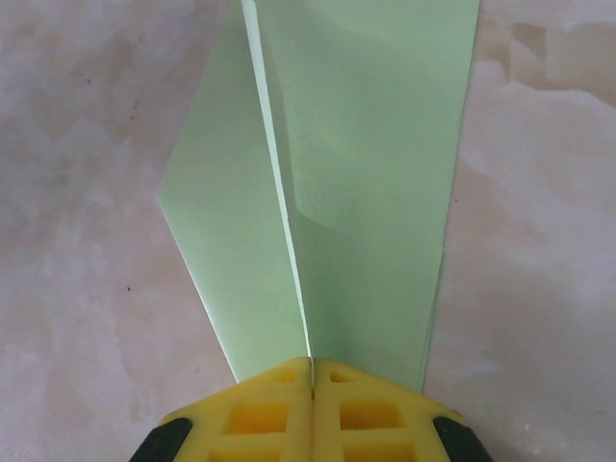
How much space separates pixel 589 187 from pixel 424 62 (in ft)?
0.196

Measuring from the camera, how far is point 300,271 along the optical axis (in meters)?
0.111

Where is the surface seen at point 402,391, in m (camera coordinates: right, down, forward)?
(0.018, 0.030, 0.073)

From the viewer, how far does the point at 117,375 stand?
0.392 feet

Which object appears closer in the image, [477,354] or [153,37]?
[477,354]

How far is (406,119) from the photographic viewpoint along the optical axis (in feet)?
0.378

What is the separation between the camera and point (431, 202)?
0.347ft

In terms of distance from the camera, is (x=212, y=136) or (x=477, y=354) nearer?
(x=477, y=354)

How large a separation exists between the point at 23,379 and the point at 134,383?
0.047 metres

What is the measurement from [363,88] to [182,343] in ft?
0.325

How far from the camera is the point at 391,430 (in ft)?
0.197

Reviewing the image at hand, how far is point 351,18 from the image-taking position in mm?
133

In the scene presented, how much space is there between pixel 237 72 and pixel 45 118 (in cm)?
9.8

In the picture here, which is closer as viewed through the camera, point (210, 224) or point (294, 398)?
point (294, 398)

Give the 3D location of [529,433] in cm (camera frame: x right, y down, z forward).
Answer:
(4.9, 4.4, 8.3)

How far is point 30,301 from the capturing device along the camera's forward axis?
0.141 meters

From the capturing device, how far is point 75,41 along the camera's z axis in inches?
7.26
